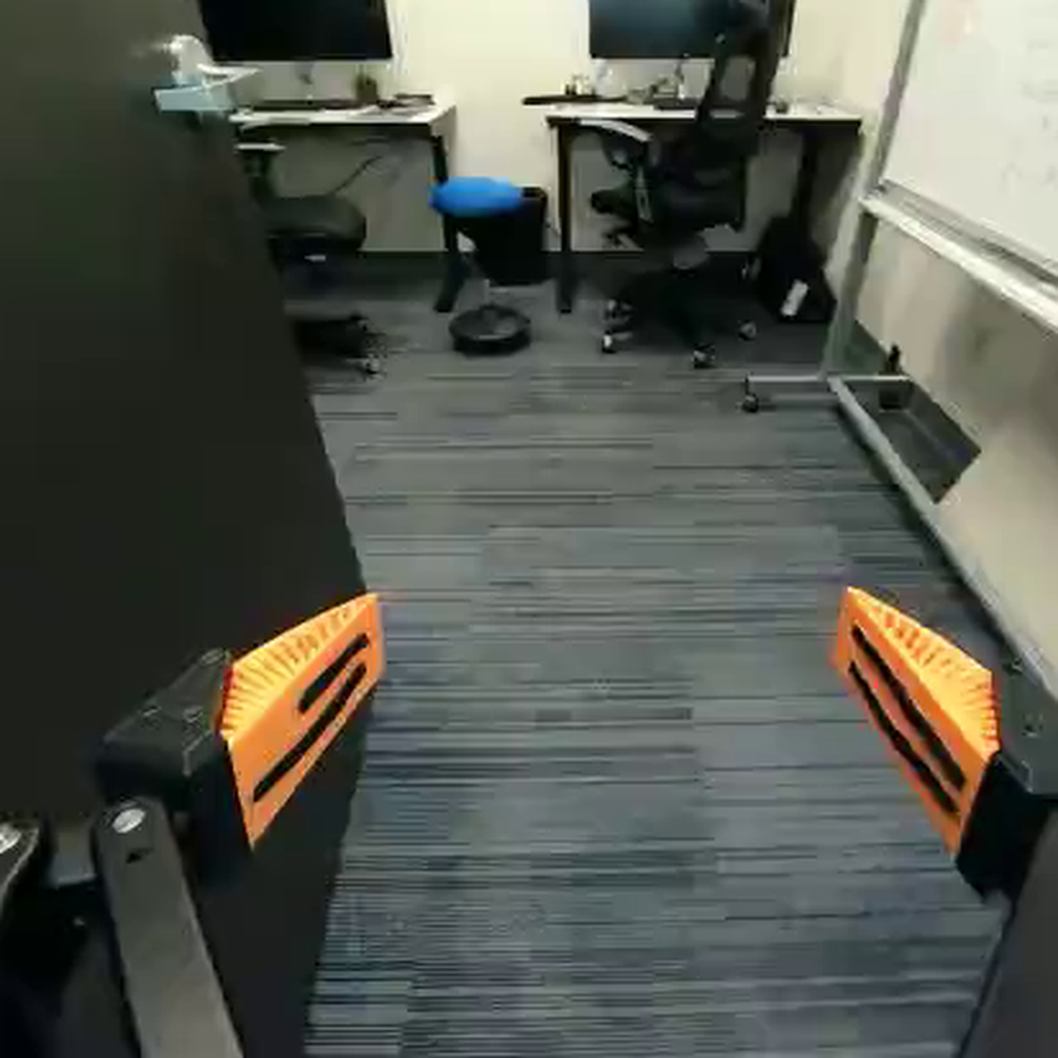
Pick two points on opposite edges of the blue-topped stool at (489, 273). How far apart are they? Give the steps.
True span ≈ 61.0 cm
Endpoints: (489, 180), (489, 354)
Apparent span = 354 - 180 = 174 px
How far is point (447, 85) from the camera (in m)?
2.70
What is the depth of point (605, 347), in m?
2.37
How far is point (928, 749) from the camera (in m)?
0.13
